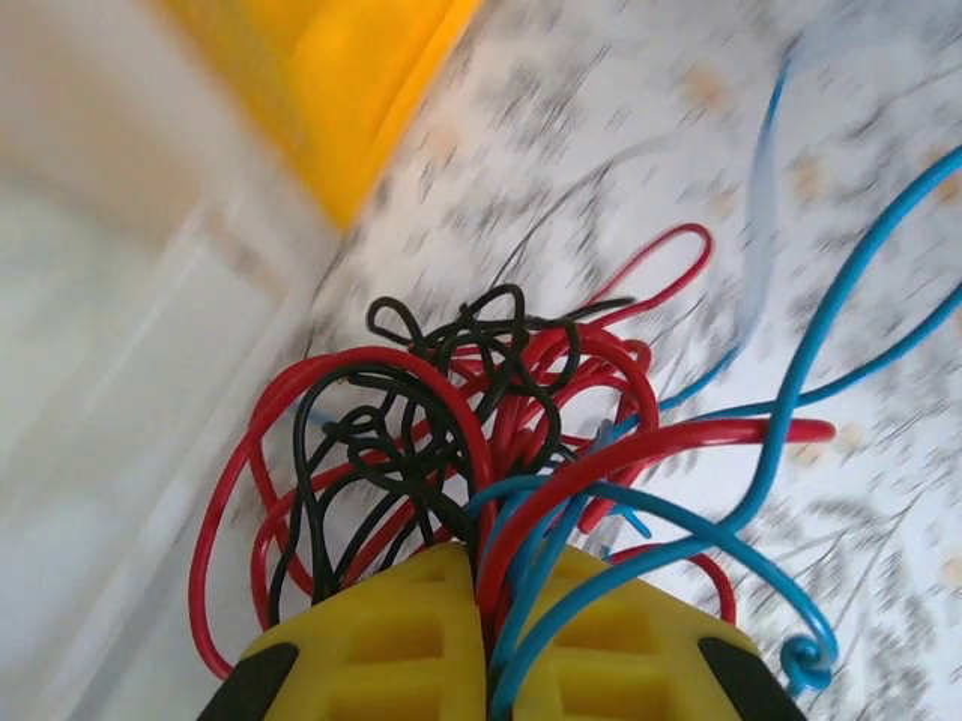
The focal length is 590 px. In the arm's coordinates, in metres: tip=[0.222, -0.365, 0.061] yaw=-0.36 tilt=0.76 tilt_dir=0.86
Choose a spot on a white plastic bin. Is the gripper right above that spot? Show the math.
White plastic bin: at (169, 248)
Spot straight below the gripper: (437, 556)
Gap right in the image ≈ -0.063 m
Gap up in the image ≈ 0.068 m
Image right, in the arm's axes = (cos(yaw), sin(yaw)) = (cos(-0.36), sin(-0.36)) = (0.936, -0.352)
Image up, in the arm's axes = (-sin(yaw), cos(yaw)) = (0.352, 0.936)
Move = gap right · image right + gap up · image up = -0.063 · (0.936, -0.352) + 0.068 · (0.352, 0.936) = (-0.035, 0.086) m
New position = tip + move = (0.222, -0.365) + (-0.035, 0.086) = (0.187, -0.279) m
Length of the move = √((-0.035)² + 0.086²) = 0.093 m
Lined up (within 0.02 m)? 0.093 ≥ 0.02, so no
